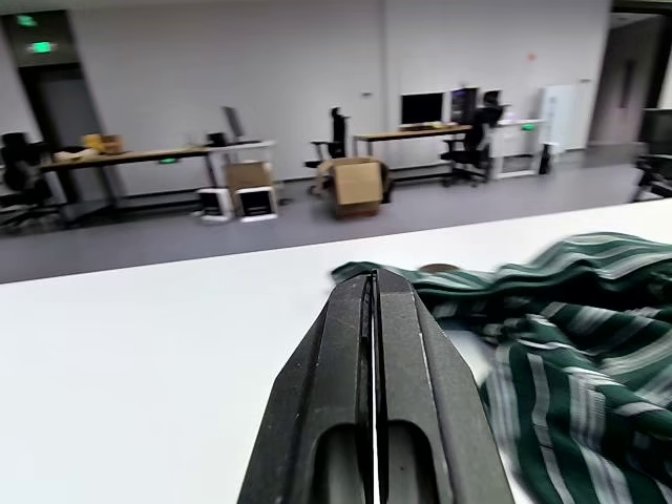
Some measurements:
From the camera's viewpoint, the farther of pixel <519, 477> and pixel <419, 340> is pixel <519, 477>.
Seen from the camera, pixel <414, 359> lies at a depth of 6.1 centimetres.
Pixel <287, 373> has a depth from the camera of 6.2 centimetres.
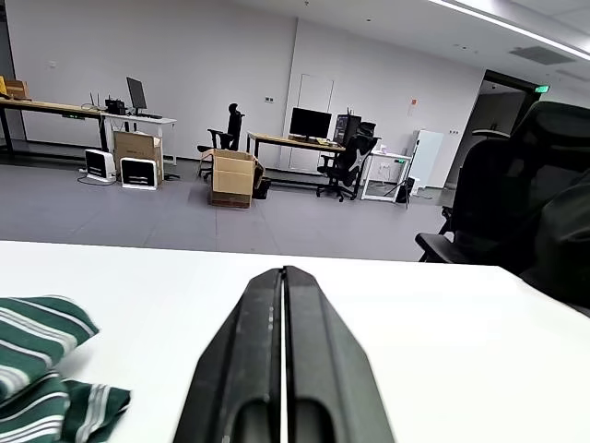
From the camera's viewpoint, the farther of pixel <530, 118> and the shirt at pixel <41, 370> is pixel <530, 118>.
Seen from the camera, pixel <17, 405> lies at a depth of 16.9 centimetres.
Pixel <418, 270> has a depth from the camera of 48.9 centimetres.
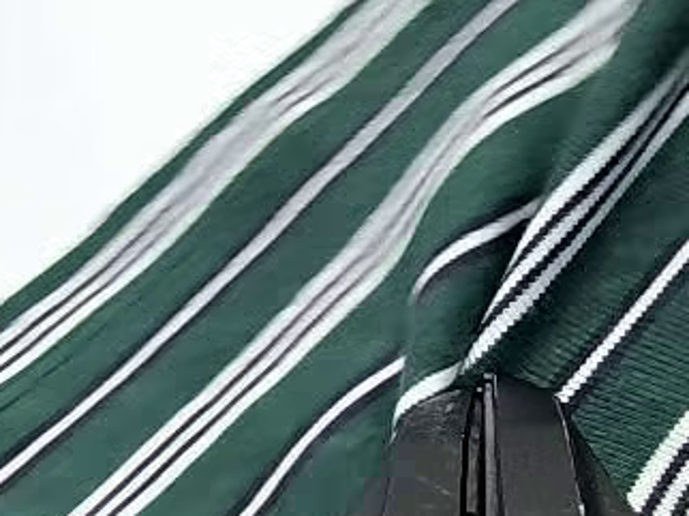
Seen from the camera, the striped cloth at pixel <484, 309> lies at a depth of 9.7 centimetres.
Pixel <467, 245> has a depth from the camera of 10.5 centimetres.
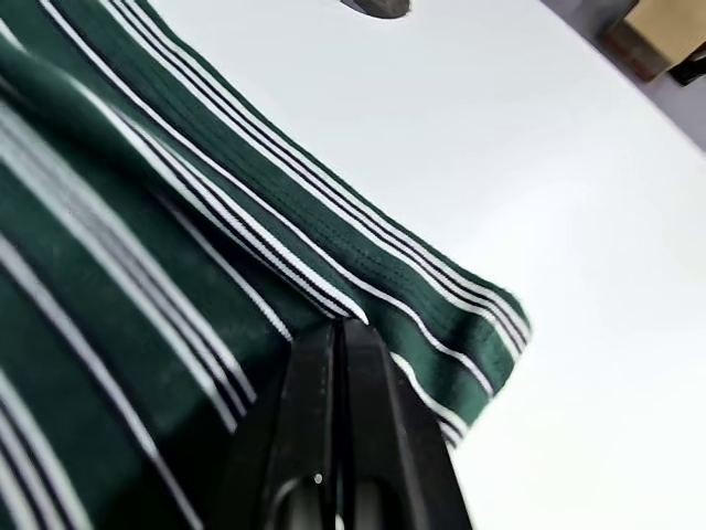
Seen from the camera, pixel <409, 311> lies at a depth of 10.1 centimetres.
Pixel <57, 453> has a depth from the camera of 8.2 centimetres.
